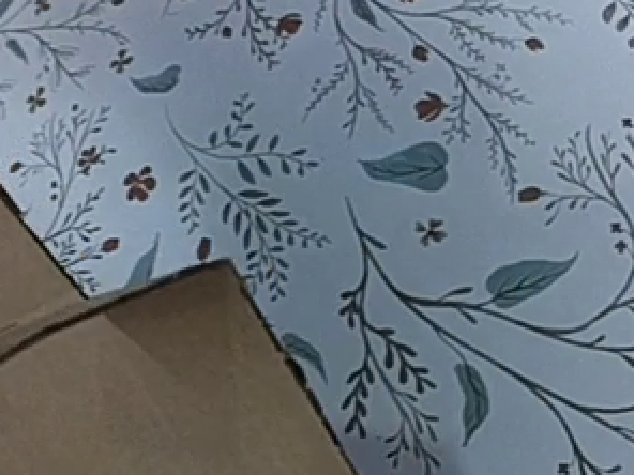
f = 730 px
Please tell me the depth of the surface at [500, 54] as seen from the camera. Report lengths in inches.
10.6 in.
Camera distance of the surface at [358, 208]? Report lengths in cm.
27.3 cm.
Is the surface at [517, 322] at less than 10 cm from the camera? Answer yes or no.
No.
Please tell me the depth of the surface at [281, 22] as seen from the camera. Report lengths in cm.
31.0 cm.
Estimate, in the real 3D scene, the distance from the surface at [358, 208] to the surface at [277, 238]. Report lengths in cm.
3.4 cm.
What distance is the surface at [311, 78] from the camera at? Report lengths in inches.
11.7 in.
